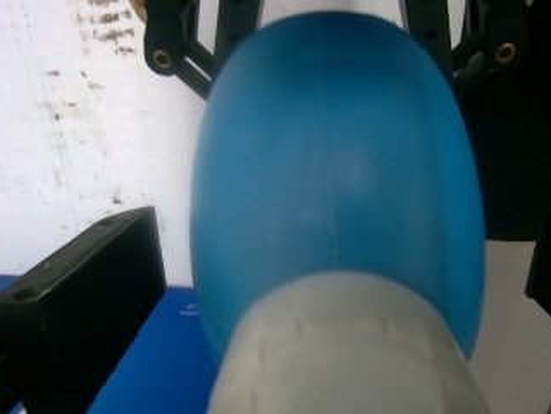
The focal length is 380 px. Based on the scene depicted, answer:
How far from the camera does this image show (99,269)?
9.3cm

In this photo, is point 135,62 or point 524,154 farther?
point 524,154

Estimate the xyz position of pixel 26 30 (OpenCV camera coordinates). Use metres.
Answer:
(-0.175, -0.125, 0.279)

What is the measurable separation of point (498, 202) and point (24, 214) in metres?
0.455

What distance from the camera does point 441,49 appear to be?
81mm

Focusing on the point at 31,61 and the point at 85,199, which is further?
the point at 85,199

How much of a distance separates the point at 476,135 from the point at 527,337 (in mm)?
940

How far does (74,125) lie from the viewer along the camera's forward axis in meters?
0.300

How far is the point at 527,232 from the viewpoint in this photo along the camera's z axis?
399mm

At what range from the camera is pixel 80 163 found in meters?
0.310

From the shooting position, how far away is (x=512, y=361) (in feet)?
3.444

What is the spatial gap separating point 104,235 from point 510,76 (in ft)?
1.363

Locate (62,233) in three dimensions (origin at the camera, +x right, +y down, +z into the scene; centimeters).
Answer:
(-18.2, 2.3, 33.7)

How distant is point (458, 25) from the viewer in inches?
9.23

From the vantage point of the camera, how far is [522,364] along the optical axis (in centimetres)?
104.8

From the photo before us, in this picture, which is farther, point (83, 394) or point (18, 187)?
point (18, 187)

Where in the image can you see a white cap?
(346,345)

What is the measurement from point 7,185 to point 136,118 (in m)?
0.132
